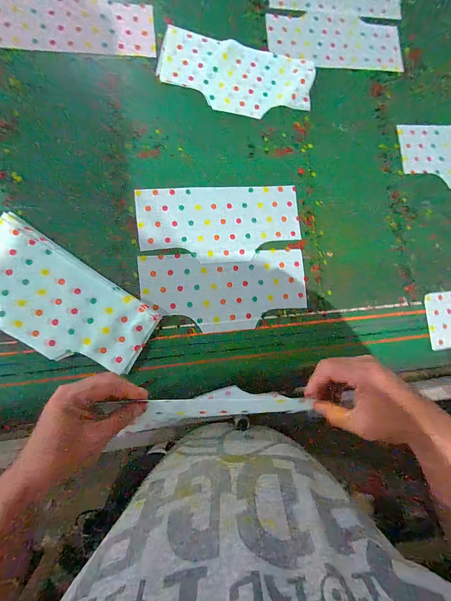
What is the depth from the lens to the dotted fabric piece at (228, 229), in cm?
47.9
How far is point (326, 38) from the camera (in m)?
0.55
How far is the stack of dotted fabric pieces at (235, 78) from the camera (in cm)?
51.2
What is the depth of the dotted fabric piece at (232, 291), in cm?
46.7
